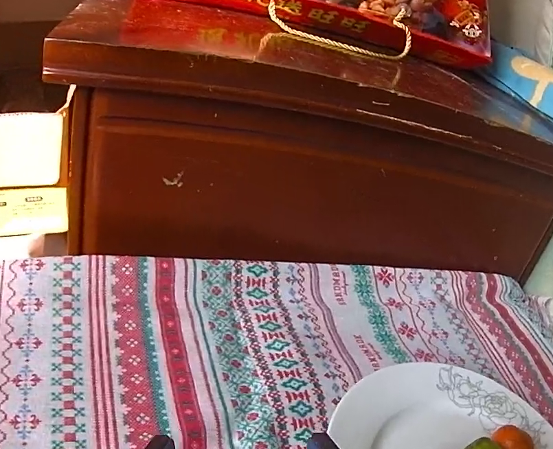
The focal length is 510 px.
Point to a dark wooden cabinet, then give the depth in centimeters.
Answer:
(310,164), 38.2 centimeters

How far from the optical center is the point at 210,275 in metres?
0.370

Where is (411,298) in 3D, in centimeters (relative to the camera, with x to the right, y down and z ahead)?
(11.7, 6.1, 43.1)

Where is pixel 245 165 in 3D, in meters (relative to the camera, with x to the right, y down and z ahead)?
(-0.022, -0.043, 0.372)

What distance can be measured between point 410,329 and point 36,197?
0.384 metres

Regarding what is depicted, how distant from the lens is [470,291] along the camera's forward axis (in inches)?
18.26

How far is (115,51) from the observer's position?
293 mm

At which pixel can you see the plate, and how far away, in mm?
(400, 419), 307 mm

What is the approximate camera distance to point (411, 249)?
0.451 m

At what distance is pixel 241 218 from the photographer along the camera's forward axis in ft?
1.294

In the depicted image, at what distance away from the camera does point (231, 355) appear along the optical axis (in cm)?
32.5

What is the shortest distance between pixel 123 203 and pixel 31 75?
44.7 centimetres

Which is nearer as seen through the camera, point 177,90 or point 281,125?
point 177,90

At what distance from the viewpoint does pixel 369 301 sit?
416 millimetres

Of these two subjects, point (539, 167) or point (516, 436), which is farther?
point (539, 167)

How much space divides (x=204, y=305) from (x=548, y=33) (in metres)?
0.615

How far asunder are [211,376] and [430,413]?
15.1 cm

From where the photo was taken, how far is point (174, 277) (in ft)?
1.179

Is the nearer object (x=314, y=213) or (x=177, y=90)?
(x=177, y=90)
